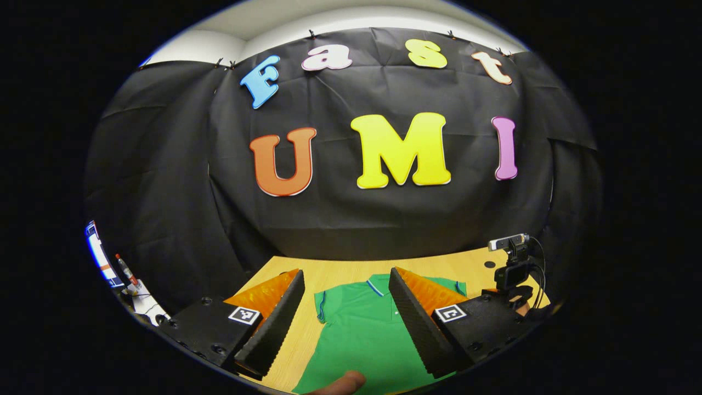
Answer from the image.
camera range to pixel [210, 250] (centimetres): 63
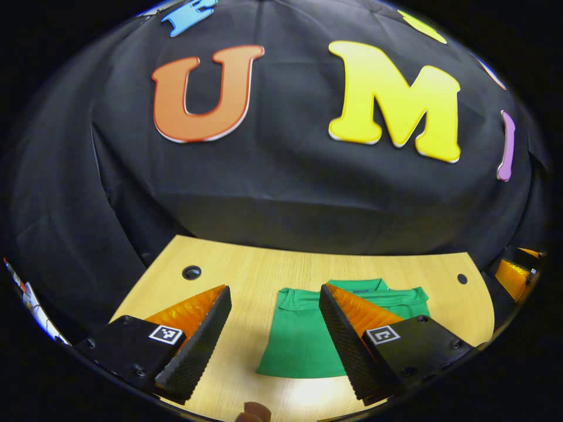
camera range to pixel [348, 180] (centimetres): 38
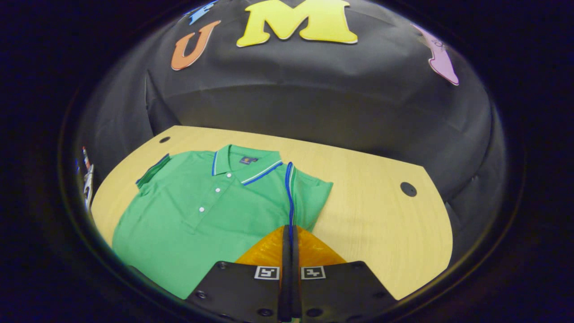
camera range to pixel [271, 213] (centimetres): 22
